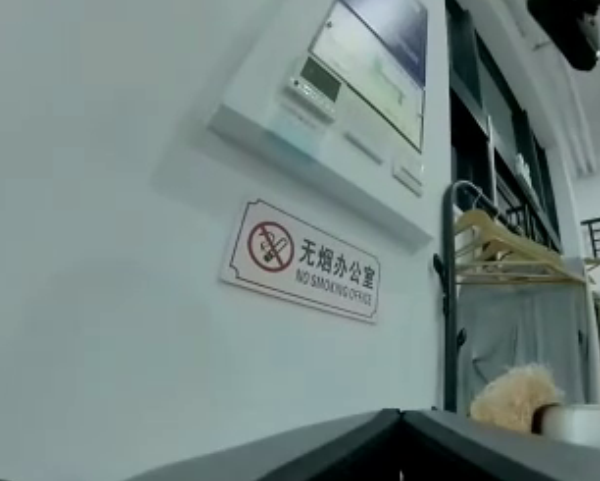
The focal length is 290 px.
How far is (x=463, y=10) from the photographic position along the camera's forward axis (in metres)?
2.522

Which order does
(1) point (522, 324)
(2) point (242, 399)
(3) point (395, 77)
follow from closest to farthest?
(2) point (242, 399)
(3) point (395, 77)
(1) point (522, 324)

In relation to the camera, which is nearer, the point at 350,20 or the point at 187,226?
the point at 187,226

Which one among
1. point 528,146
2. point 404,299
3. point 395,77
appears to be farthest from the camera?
point 528,146

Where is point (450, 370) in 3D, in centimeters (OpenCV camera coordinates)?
(27.0, 24.6, 47.0)

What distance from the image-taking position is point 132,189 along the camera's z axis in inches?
12.30

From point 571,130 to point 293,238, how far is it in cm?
574.4

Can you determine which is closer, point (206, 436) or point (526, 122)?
point (206, 436)

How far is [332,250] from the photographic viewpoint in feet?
1.459

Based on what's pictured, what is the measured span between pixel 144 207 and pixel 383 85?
47.4cm

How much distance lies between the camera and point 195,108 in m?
0.370

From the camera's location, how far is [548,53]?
2.684 m

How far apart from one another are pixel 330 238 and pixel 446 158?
42.3 centimetres

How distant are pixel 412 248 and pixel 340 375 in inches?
11.42

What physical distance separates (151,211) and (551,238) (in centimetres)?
373.3

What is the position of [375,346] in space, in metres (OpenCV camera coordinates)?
(0.115, 0.171, 0.446)

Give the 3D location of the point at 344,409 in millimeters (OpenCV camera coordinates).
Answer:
(52, 240, 383)

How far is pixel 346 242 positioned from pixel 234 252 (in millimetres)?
181

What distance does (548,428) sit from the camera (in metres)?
0.092

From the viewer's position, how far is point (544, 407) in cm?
9.8

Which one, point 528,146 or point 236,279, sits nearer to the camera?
point 236,279

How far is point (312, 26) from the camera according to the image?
462 millimetres

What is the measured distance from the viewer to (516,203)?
2.096 metres
